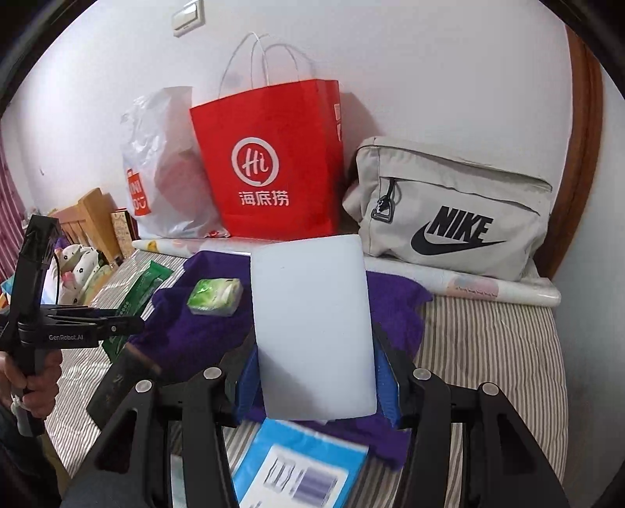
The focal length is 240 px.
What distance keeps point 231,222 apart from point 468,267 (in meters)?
0.425

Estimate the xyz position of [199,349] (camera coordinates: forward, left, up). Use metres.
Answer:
(0.277, 0.156, -0.109)

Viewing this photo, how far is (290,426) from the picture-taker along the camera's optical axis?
0.161 meters

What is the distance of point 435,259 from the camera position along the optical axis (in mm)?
311

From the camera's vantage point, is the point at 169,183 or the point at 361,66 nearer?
the point at 361,66

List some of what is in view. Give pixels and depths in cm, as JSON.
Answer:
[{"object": "grey Nike pouch", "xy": [453, 211], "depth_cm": 27.9}, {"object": "small green tissue pack", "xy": [215, 296], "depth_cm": 31.6}, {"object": "white plastic bag", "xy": [164, 176], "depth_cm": 35.5}, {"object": "white foam block", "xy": [313, 328], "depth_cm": 10.1}, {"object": "red paper bag", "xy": [270, 164], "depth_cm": 34.0}]

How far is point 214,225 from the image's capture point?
46.4 centimetres

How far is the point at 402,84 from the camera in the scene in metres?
0.299

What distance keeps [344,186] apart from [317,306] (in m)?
0.345

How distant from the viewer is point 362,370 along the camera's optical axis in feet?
0.313

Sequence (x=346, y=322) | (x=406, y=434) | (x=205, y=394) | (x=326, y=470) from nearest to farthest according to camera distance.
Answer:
(x=205, y=394), (x=346, y=322), (x=326, y=470), (x=406, y=434)

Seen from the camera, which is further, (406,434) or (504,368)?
(504,368)

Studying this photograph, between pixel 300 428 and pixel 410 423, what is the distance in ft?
0.443

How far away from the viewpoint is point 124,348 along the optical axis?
215 millimetres

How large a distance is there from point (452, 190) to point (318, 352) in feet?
0.953

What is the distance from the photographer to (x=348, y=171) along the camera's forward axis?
40.3cm

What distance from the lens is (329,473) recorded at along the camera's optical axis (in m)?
0.129

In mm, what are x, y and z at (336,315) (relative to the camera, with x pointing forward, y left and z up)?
(102, -8, -21)
